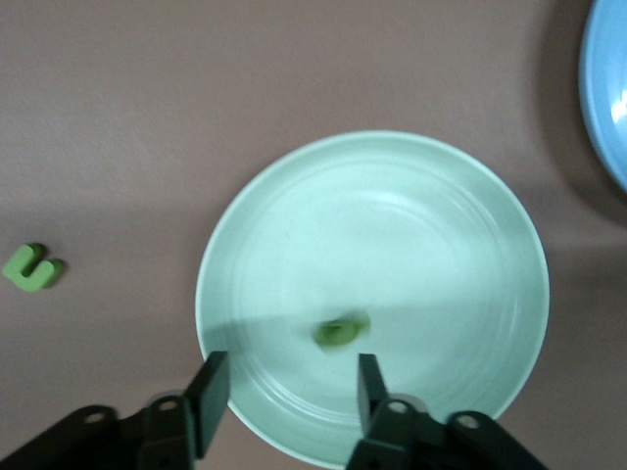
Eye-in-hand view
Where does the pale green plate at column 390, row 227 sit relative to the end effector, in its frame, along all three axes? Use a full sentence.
Measured from the fingertips in the gripper frame, the pale green plate lies 0.054 m right, 0.064 m up and 0.065 m forward.
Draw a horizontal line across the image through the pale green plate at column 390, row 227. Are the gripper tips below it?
Yes.
